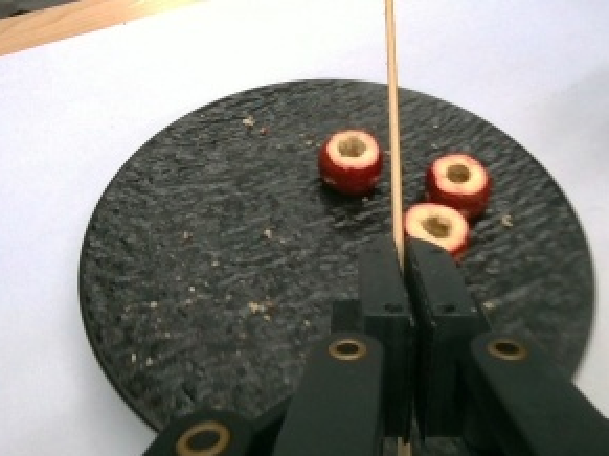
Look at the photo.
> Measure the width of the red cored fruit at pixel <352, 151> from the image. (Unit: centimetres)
2.9 cm
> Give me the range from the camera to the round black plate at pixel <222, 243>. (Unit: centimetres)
19.4 cm
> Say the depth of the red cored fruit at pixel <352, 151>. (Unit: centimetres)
22.0 cm
